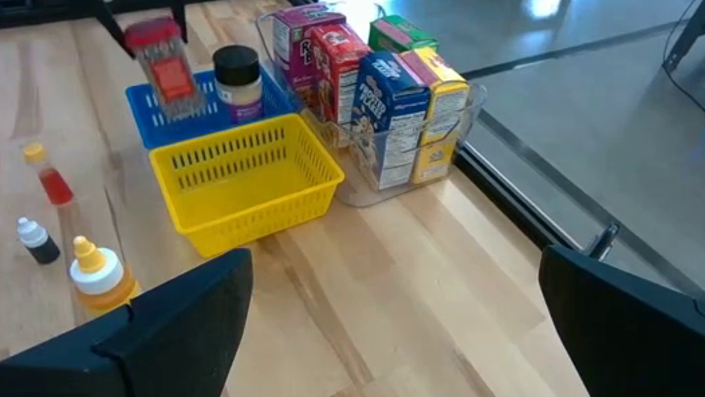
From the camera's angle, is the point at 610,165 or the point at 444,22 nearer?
the point at 610,165

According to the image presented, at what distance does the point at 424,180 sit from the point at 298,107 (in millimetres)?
159

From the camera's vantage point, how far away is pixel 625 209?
1.711 metres

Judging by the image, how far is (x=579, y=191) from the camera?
176.7 cm

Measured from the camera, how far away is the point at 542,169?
1.847 meters

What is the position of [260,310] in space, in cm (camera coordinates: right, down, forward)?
(-7.7, 9.4, 36.9)

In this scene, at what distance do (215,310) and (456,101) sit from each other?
0.368 metres

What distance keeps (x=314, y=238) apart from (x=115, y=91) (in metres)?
0.349

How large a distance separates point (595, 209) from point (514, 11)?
6.157 ft

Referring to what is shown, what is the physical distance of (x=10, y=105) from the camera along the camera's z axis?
20.97 inches

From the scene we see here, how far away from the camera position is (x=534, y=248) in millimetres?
435

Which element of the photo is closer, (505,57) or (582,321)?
(582,321)

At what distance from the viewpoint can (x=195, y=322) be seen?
0.078 meters

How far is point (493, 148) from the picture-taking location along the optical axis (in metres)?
1.928

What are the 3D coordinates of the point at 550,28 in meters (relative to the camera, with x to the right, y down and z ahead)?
(1.314, -1.126, 2.837)

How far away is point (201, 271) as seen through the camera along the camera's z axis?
90 mm

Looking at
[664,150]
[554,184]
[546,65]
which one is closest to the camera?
[554,184]

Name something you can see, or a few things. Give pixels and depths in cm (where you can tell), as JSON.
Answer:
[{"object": "blue basket", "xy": [148, 110], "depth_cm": 48.9}, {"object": "dark-lidded jar", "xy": [236, 77], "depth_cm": 42.5}, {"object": "clear tub", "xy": [461, 138]}]
